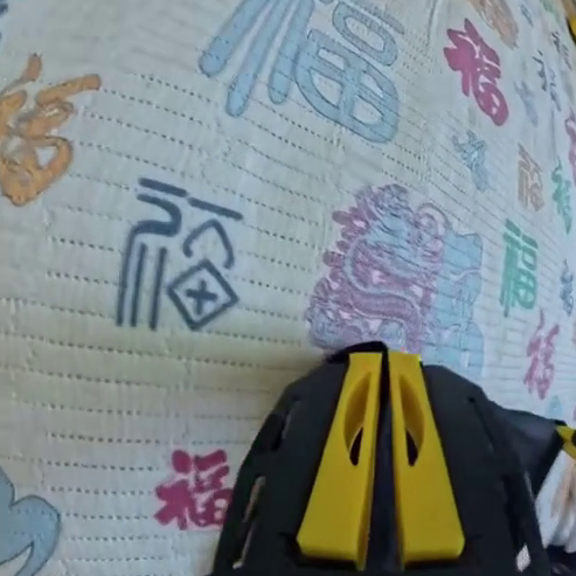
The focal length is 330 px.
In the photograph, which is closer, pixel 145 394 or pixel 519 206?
pixel 145 394

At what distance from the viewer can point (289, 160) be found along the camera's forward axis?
0.17 m

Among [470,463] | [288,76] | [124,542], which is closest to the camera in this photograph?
[470,463]

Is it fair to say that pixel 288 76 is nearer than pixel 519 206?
Yes

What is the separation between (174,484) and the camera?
13.8 centimetres

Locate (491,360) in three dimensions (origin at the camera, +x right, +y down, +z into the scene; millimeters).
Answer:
(182, 62, 252)

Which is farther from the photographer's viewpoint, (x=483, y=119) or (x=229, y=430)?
(x=483, y=119)

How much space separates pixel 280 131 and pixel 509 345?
281mm

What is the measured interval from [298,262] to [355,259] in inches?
1.46

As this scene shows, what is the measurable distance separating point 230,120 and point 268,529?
16.9 cm

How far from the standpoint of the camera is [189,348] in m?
0.15

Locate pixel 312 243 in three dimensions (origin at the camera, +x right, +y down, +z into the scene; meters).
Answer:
(0.012, -0.024, 0.177)

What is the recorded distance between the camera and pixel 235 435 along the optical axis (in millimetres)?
153

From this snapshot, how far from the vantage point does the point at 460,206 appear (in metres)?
0.24

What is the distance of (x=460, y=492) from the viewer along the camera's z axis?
0.06 m

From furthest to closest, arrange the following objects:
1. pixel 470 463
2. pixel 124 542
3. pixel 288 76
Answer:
pixel 288 76 → pixel 124 542 → pixel 470 463

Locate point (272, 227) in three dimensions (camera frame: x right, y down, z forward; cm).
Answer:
(-0.8, -3.0, 16.8)

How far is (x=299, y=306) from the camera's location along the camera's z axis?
0.17 m

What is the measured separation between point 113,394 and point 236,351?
0.06 meters

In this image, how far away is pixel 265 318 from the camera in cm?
16.3

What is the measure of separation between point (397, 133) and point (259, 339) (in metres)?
0.17

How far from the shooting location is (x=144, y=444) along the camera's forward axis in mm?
135

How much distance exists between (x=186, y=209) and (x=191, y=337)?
5.6cm
